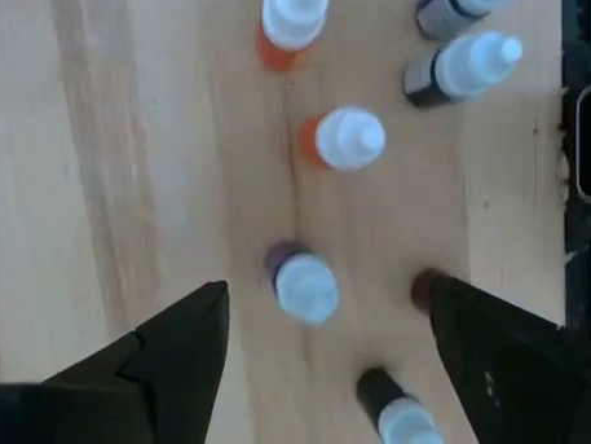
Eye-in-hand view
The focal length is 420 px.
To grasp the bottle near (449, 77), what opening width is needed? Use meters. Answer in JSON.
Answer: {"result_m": 0.017}
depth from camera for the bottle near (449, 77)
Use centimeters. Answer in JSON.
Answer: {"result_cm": 12.5}
